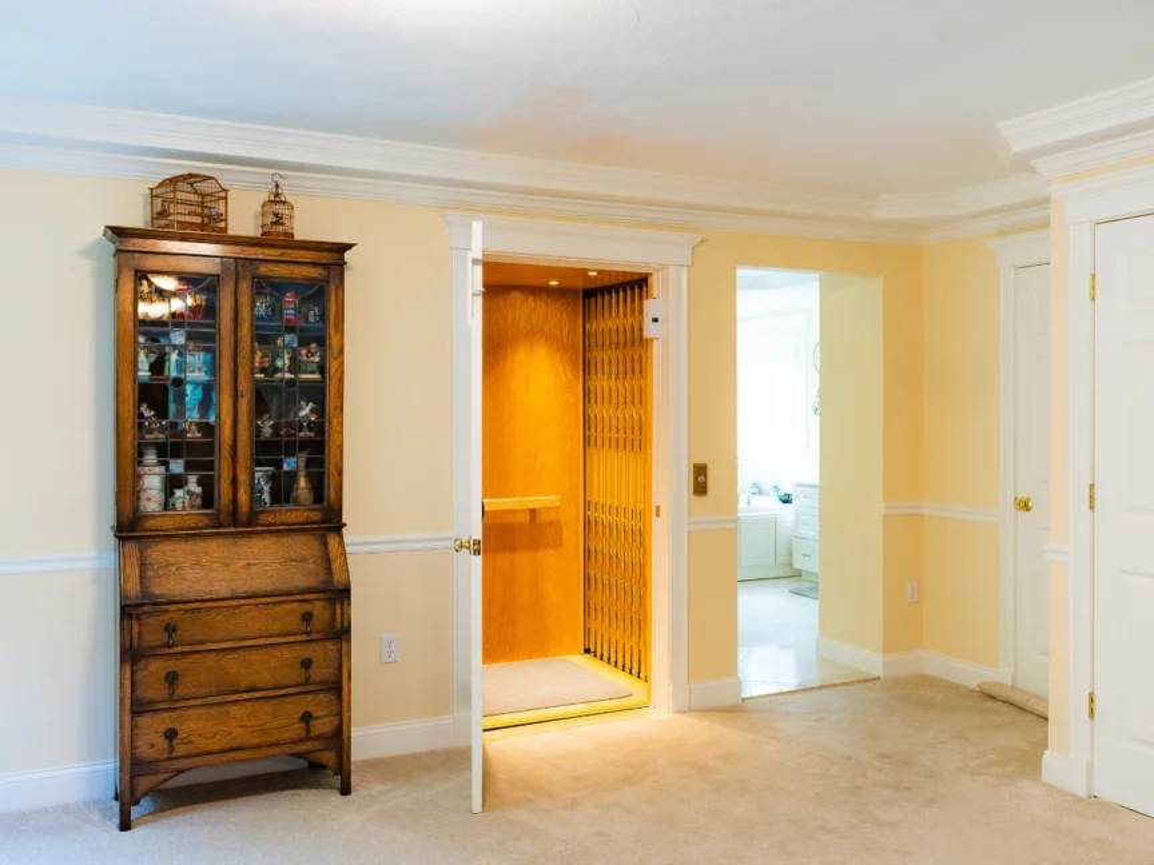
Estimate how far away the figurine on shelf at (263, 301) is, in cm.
365.4
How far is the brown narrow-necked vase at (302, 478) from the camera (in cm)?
373.2
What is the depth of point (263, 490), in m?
3.674
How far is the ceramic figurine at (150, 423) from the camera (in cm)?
351.3
